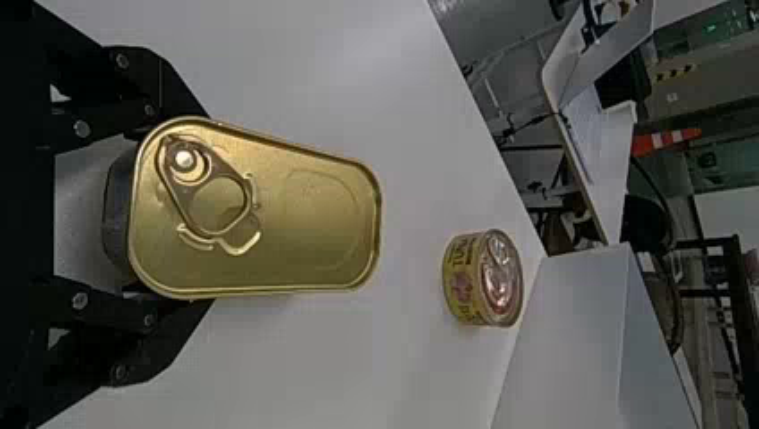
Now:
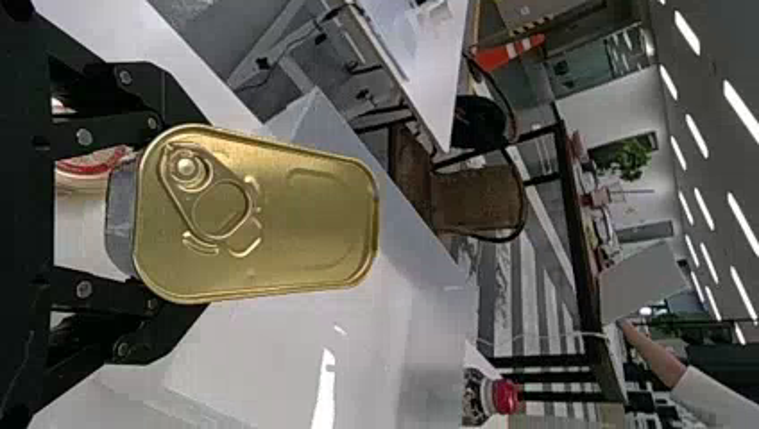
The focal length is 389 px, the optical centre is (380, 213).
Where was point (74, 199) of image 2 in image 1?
[474, 324]
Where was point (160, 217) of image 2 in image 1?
moved
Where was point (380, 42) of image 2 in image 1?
[574, 146]
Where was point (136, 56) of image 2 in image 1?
[496, 199]
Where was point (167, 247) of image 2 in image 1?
moved
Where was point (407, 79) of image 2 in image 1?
[591, 182]
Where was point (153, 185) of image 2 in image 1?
moved
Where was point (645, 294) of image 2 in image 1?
out of view
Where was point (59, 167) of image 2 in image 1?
[498, 309]
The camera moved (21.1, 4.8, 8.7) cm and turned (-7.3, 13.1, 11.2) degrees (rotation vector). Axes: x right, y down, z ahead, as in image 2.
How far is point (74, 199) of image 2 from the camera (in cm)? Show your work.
Same point in image 1: (474, 324)
Lens distortion: small
With the camera's turn undone = (474, 324) rotated by (7.3, -13.1, -11.2) degrees = (396, 259)
Disparity in x = 396 − 74 = 322 px
Pixels from centre = 396 − 380 = 16 px
Depth = (focal length × move right − pixels from centre × move ahead) / disparity = (389 × 21.1 − 16 × 8.7) / 322 = (8207.9 − 139.2) / 322 = 8068.7 / 322 = 25.1 cm
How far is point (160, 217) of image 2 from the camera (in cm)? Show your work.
Same point in image 1: it moved, so can't triangulate
Estimated depth ≈ 11.7 cm
